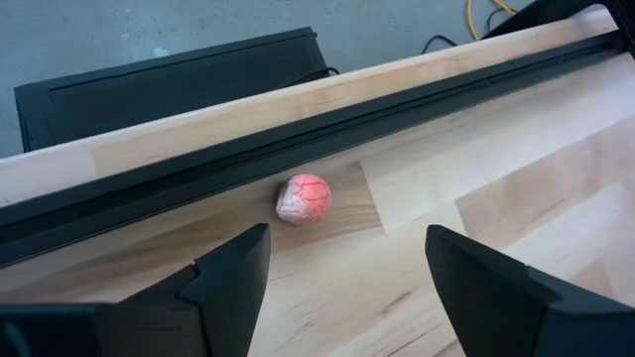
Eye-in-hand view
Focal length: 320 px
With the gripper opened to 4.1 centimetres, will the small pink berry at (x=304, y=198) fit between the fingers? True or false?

true

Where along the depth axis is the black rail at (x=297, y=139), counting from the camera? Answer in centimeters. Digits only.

15.7

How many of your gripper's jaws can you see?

I can see two jaws.

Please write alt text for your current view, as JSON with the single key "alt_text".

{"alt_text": "A small pink object on a wooden surface between a black rail and the dark jaws of a gripper"}

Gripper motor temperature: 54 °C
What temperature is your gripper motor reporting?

My gripper motor is reporting 54 °C.

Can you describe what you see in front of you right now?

I see a light wooden surface with a small, roundish pink object resting on it, just beyond my two dark gripper jaws. A long black rail runs across the wood near its far edge. Past that edge there is a grey floor with a black box-like object and some cables.

